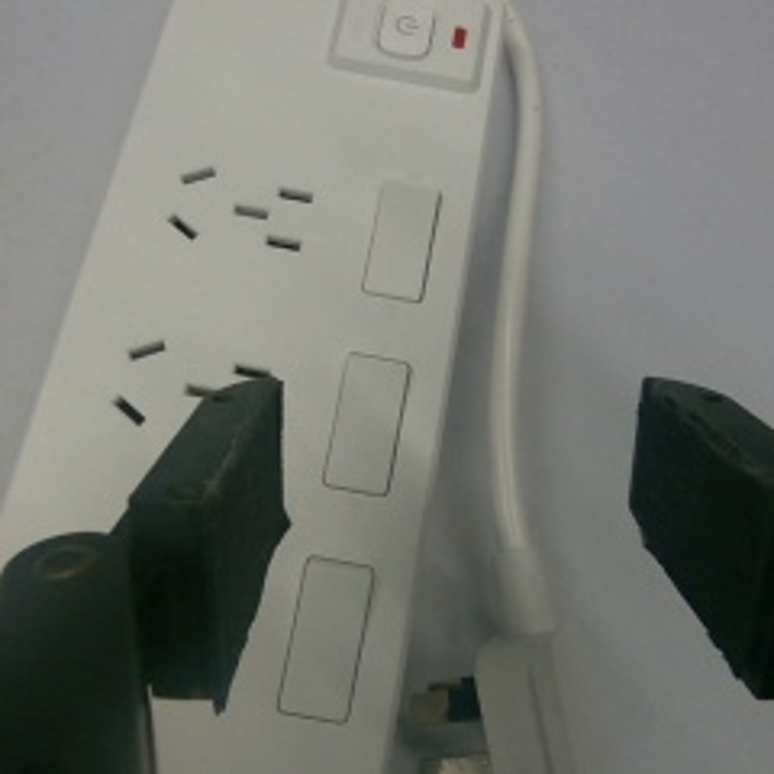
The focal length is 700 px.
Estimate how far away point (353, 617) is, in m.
0.139
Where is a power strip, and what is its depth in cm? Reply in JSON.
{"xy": [275, 266], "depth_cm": 15.9}
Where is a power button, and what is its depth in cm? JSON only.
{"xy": [407, 37], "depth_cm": 17.6}
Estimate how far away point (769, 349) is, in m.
0.187
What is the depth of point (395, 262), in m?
0.161
